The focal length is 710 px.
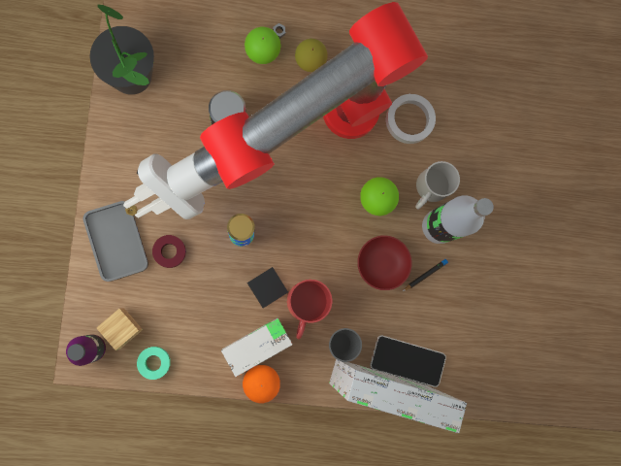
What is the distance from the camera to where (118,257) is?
147.3 cm

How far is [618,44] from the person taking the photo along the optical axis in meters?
1.621

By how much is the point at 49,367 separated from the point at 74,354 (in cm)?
90.2

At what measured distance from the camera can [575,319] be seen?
1545 mm

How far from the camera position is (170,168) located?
1279 millimetres

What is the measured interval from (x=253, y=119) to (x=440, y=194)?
0.524m

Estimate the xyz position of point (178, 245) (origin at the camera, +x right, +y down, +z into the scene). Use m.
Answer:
(-0.273, 0.025, 1.470)

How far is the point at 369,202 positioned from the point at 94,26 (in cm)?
126.5

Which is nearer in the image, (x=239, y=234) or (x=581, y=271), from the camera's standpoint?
(x=239, y=234)

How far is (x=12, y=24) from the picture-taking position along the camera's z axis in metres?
2.230

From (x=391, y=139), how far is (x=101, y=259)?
0.665 meters

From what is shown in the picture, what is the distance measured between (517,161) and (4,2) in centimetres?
166.3

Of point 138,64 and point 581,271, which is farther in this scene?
point 581,271

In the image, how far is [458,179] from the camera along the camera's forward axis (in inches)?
58.10

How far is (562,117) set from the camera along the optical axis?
5.219ft

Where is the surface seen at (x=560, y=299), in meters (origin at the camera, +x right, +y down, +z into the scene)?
(0.542, 0.144, 1.547)

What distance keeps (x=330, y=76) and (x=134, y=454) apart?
1445mm

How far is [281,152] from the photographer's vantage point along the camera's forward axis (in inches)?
60.17

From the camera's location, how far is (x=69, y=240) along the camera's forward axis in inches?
85.65

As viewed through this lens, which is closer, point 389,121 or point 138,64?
point 138,64

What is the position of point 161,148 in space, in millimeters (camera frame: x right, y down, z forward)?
(-315, -179, 1507)
